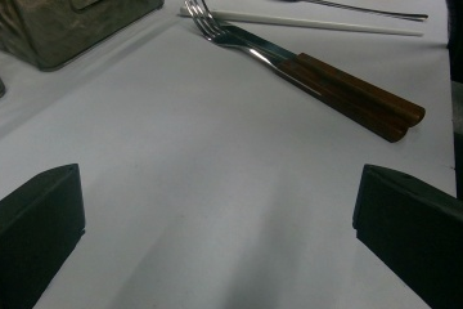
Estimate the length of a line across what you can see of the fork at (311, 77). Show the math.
Physical size: about 19.9 cm
Edges: (191, 17), (407, 125)
Apparent size = sqrt((407 - 191)^2 + (125 - 17)^2) = 241 px
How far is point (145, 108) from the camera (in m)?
0.19
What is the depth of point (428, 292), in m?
0.07
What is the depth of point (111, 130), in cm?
17.5
